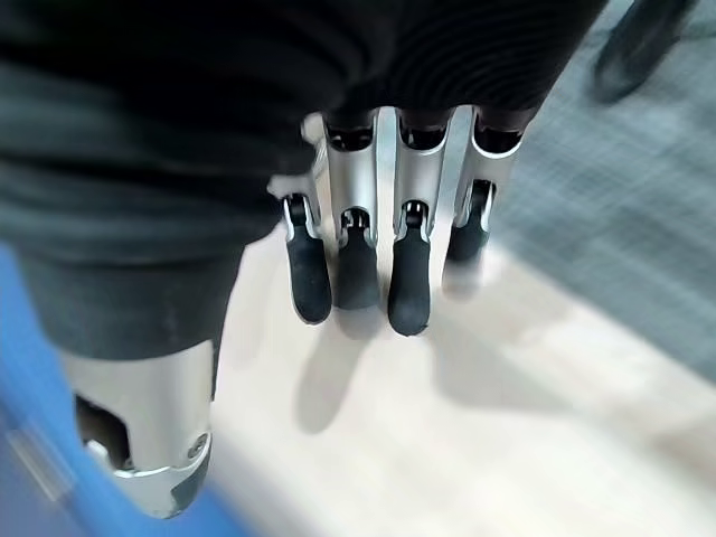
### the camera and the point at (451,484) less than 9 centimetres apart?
no

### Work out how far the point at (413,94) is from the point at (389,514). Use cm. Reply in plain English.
From the point at (413,94) to the point at (389,514) it is 18.8 centimetres.

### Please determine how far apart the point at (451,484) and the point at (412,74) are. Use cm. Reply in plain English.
The segment joining the point at (451,484) and the point at (412,74) has a length of 17.6 centimetres.

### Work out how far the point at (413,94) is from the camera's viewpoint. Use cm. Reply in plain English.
The distance between the lens and the point at (413,94) is 7.9 centimetres.

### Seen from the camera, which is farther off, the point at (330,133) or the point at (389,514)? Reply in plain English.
Comparing the point at (330,133) with the point at (389,514), the object at greater depth is the point at (389,514).

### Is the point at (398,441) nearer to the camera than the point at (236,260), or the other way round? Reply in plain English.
Between the point at (236,260) and the point at (398,441), the lens is nearest to the point at (236,260).

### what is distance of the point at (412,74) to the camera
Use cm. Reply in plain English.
The camera sees the point at (412,74) at a depth of 7.3 centimetres.

